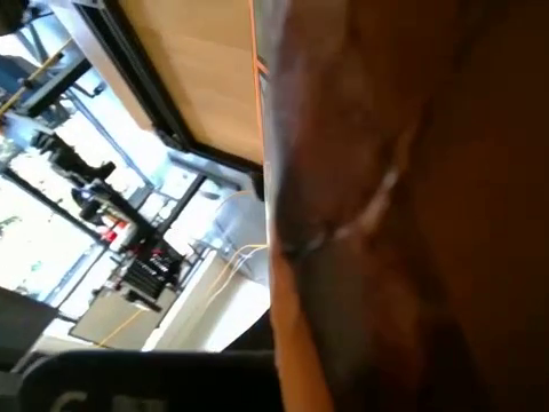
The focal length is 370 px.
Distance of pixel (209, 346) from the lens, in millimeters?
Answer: Roughly 4468 mm from the viewpoint.
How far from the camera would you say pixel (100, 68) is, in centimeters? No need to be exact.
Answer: Pixel (100, 68) sits about 67 cm away.
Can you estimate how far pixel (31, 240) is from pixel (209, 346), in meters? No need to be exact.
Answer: roughly 2.23 m
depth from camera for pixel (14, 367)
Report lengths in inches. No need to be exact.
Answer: Looks like 140 in.
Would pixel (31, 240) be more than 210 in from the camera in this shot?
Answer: no
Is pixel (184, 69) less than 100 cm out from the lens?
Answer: yes
